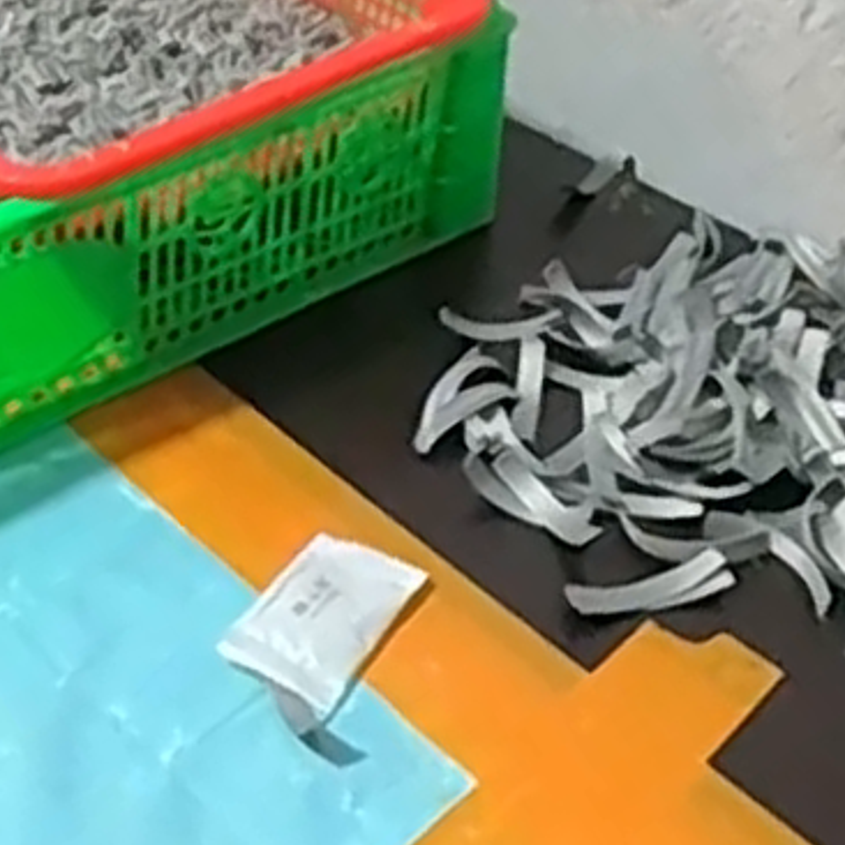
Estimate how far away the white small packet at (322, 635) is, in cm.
47.0
